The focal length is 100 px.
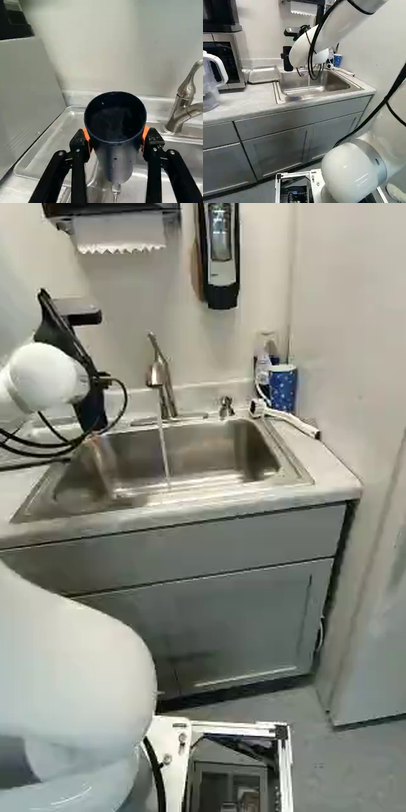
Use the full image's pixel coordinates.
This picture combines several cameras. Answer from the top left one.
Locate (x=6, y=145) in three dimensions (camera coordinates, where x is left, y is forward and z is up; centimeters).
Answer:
(24.9, 29.4, -11.7)

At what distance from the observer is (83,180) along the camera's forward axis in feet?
0.305

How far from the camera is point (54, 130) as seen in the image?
0.443 metres

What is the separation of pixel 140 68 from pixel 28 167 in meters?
0.498

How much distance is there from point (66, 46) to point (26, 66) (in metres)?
0.173

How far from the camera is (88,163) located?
300mm

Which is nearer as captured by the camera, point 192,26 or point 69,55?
point 192,26

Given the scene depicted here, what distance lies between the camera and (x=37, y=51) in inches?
14.33

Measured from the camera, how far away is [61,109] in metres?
0.496

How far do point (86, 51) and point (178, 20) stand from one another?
32.0 cm

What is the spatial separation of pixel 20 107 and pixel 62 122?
188 millimetres

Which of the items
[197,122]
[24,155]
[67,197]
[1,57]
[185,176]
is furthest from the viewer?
[197,122]

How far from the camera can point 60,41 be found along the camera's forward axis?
1.419 feet

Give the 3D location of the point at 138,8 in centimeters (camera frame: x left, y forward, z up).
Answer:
(-11.1, 30.1, 28.0)

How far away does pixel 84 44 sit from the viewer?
0.408 m

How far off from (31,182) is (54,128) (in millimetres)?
186

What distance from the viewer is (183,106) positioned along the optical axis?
28.4 centimetres

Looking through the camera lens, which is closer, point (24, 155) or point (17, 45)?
point (17, 45)

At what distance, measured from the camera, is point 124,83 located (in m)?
0.441

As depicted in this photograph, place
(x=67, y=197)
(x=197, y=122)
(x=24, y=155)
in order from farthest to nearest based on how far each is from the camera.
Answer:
(x=197, y=122) > (x=24, y=155) > (x=67, y=197)

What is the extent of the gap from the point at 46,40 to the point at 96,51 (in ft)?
0.687

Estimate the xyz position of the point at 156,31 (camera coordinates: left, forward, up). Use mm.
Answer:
(-176, 314, 226)

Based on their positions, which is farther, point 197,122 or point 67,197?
point 197,122
